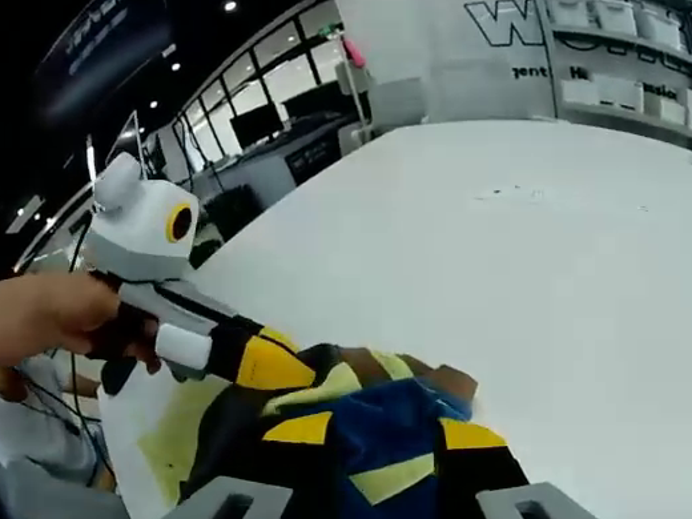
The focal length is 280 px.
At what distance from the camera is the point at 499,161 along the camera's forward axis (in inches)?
17.33

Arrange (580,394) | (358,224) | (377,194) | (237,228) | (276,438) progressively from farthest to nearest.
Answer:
(237,228) > (377,194) > (358,224) > (580,394) > (276,438)

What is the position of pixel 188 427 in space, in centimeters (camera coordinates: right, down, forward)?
(-14.7, 14.3, 18.9)

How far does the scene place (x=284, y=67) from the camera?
3.263 meters

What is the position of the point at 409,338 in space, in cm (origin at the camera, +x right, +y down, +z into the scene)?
(4.9, 6.2, 20.9)

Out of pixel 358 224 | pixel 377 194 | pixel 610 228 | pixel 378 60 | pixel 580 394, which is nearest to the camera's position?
pixel 580 394

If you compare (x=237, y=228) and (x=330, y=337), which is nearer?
(x=330, y=337)

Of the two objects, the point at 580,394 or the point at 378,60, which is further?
the point at 378,60

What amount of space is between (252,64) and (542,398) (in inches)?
193.37

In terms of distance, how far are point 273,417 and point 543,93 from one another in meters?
2.641

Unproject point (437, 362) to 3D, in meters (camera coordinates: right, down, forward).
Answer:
(0.064, 0.073, 0.182)

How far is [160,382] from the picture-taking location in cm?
27.6

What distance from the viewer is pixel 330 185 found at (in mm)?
604

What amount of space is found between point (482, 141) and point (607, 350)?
0.582m

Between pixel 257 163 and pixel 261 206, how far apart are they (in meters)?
0.449

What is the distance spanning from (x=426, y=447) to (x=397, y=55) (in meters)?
2.593

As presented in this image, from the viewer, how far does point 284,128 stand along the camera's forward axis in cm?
299.2

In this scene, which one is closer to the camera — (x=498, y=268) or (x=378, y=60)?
(x=498, y=268)

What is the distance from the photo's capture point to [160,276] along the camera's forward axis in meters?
0.165

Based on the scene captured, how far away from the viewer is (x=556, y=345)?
0.151m

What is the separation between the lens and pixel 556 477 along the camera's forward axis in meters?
0.084

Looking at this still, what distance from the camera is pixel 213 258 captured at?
52.0 cm

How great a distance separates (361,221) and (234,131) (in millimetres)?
2625
